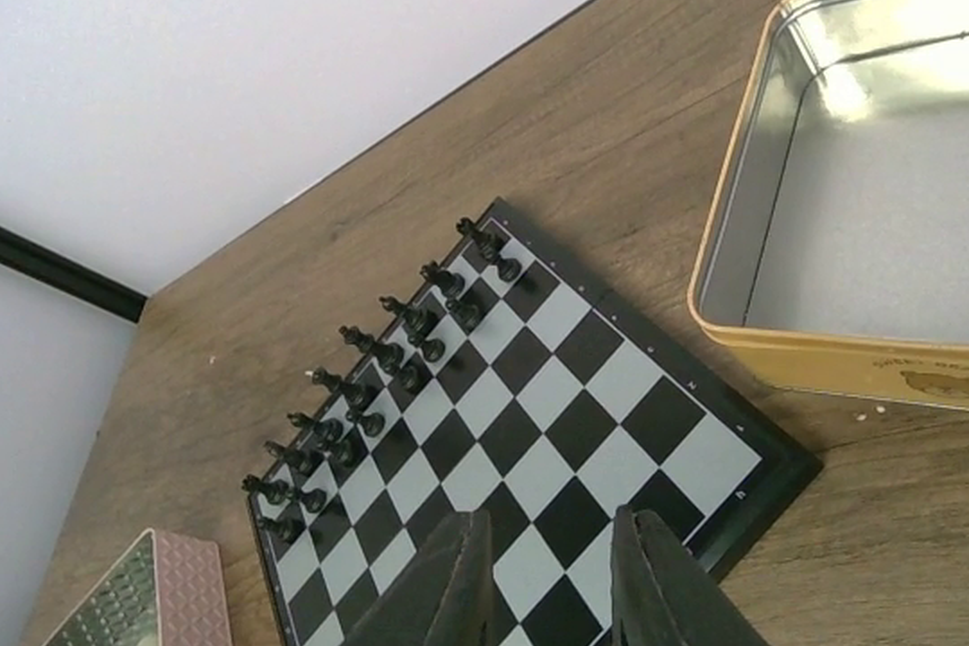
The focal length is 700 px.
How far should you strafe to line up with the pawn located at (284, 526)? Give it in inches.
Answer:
6.6 inches to the left.
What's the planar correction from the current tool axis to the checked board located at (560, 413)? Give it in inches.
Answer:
0.3 inches to the right, then 5.1 inches down.
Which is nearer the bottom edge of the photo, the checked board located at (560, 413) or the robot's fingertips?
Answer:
The robot's fingertips.
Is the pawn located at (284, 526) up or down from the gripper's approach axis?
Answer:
Down.
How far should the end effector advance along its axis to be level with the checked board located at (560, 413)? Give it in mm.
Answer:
227 millimeters.
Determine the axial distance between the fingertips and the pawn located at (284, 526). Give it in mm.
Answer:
268 millimeters.
